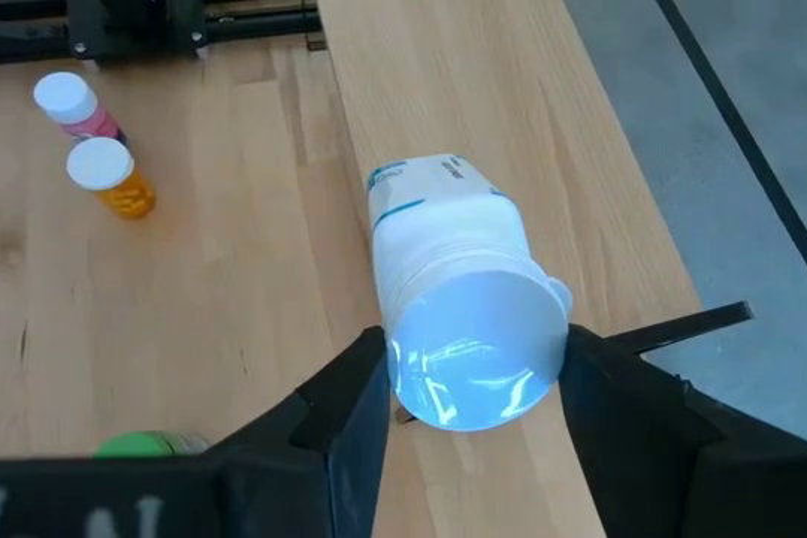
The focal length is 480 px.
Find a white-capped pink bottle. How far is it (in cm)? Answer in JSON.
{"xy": [65, 97], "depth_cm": 37.9}
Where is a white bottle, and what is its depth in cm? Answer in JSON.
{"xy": [474, 305], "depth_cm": 8.7}
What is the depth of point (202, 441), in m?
0.374
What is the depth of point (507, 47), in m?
0.362
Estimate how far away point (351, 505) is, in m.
0.071
